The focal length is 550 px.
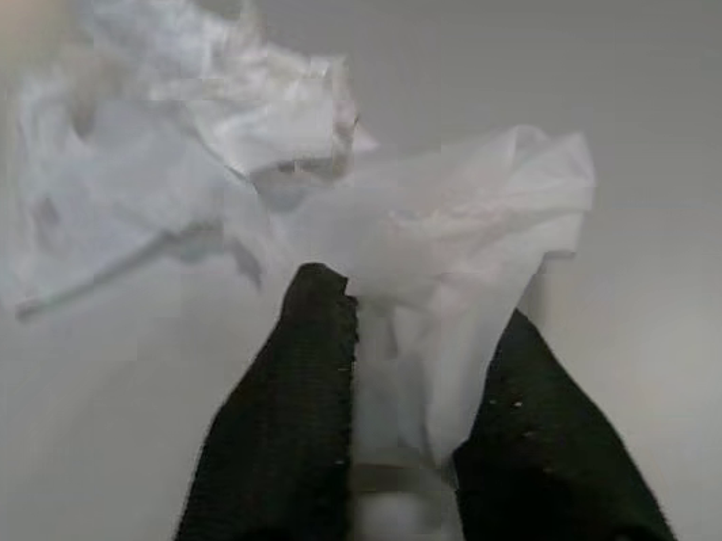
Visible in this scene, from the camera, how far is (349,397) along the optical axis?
0.06 metres

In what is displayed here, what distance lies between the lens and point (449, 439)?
67 millimetres

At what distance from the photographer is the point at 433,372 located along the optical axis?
7.0 cm

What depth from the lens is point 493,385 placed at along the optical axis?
64mm

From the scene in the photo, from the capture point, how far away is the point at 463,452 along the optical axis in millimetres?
64

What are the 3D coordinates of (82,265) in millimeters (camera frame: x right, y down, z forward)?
(-71, -1, 138)

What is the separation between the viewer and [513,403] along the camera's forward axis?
0.06m

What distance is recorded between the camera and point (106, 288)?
0.444ft

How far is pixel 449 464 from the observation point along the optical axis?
0.07m

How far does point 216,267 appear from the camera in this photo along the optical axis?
13.6cm
